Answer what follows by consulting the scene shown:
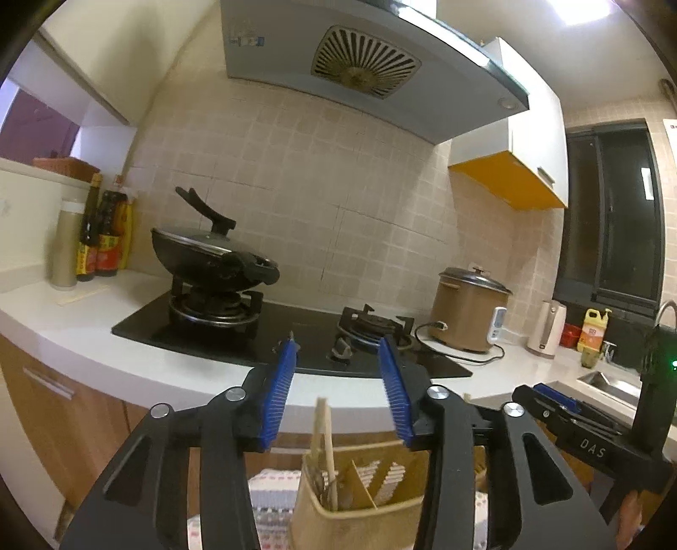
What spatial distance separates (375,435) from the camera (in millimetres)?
350

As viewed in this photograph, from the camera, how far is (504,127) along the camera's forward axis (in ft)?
2.231

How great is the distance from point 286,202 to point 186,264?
0.481 metres

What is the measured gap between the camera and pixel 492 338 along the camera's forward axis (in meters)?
0.718

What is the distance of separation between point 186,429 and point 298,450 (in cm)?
32.8

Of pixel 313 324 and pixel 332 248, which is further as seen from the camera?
pixel 332 248

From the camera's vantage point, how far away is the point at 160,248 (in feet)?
1.395

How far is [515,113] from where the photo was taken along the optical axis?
0.538m

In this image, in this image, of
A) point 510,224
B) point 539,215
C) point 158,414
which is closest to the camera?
point 158,414

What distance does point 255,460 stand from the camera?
0.315m

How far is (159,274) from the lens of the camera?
73.8 centimetres

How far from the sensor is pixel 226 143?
0.739 metres

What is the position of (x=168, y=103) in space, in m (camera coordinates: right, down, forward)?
(-0.624, -0.650, 0.633)

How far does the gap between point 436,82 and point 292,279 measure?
81.3 cm

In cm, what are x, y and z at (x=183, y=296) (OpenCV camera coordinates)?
(-36.3, 3.8, 53.3)

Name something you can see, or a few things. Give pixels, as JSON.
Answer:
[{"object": "wooden chopstick", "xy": [328, 443]}, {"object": "sink", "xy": [609, 380]}, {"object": "tan utensil holder", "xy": [355, 508]}]

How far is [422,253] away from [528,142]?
2.149ft

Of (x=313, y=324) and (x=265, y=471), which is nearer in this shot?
(x=265, y=471)
